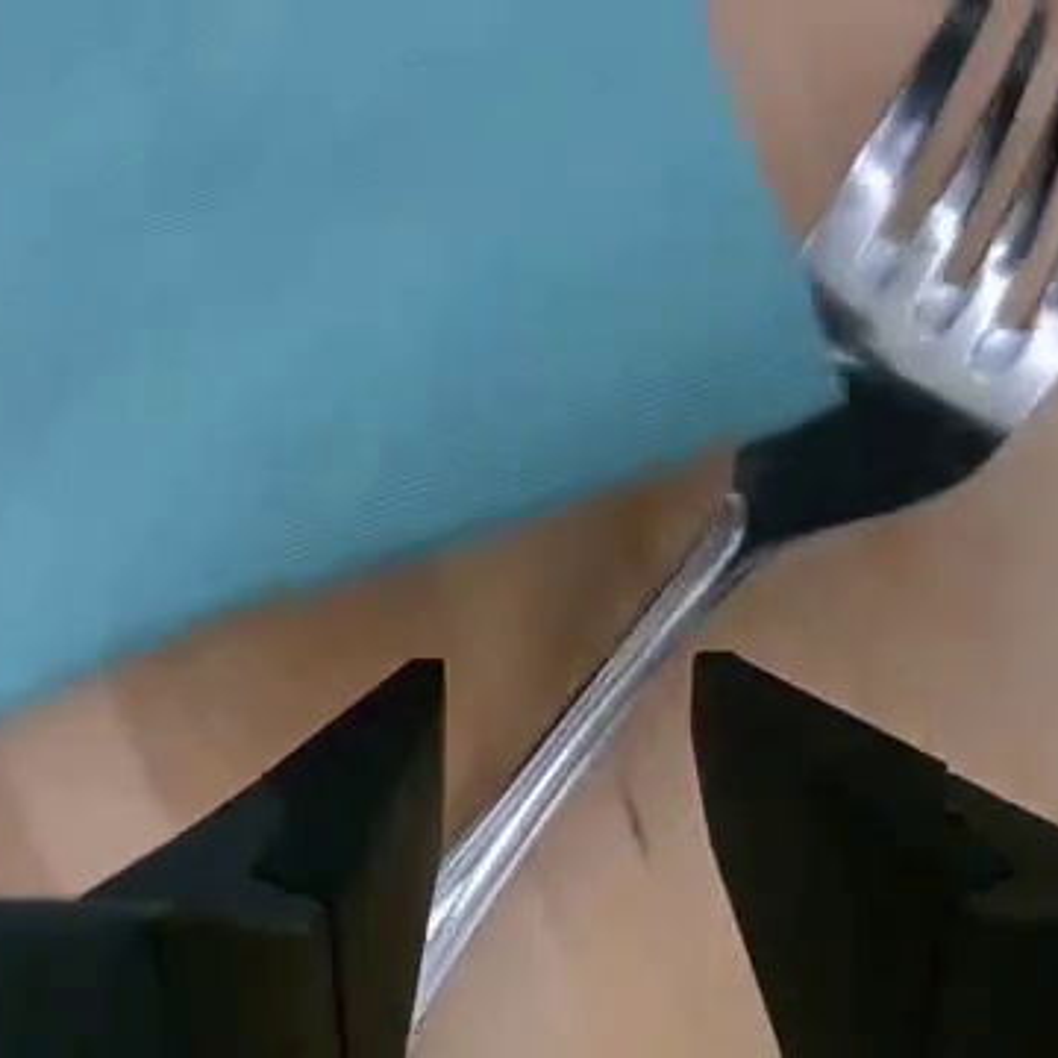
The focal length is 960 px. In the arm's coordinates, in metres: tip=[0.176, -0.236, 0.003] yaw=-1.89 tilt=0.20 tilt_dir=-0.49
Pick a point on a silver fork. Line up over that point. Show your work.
Silver fork: pixel (947, 371)
Going straight down, the gripper lands at: (564, 692)
Error right in the image: about 0.041 m
Error up in the image: about 0.038 m
Image right, in the arm's axes = (cos(yaw), sin(yaw)) = (cos(-1.89), sin(-1.89)) = (-0.314, -0.949)
Image up, in the arm's axes = (-sin(yaw), cos(yaw)) = (0.949, -0.314)
Move = error right * image right + error up * image up = 0.041 * (-0.314, -0.949) + 0.038 * (0.949, -0.314) = (0.023, -0.051) m
Target = tip + move = (0.176, -0.236) + (0.023, -0.051) = (0.199, -0.287) m
Length of the move = sqrt(0.023^2 + (-0.051)^2) = 0.056 m
Already lined up (within 0.02 m)? 0.056 >= 0.02, so no
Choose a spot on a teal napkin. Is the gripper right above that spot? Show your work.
Teal napkin: pixel (92, 310)
Going straight down, the gripper lands at: (564, 692)
Error right in the image: about -0.053 m
Error up in the image: about 0.046 m
Image right, in the arm's axes = (cos(yaw), sin(yaw)) = (cos(-1.89), sin(-1.89)) = (-0.314, -0.949)
Image up, in the arm's axes = (-sin(yaw), cos(yaw)) = (0.949, -0.314)
Move = error right * image right + error up * image up = -0.053 * (-0.314, -0.949) + 0.046 * (0.949, -0.314) = (0.060, 0.036) m
Target = tip + move = (0.176, -0.236) + (0.060, 0.036) = (0.236, -0.200) m
Length of the move = sqrt(0.060^2 + 0.036^2) = 0.070 m
Lined up (within 0.02 m)? 0.070 >= 0.02, so no
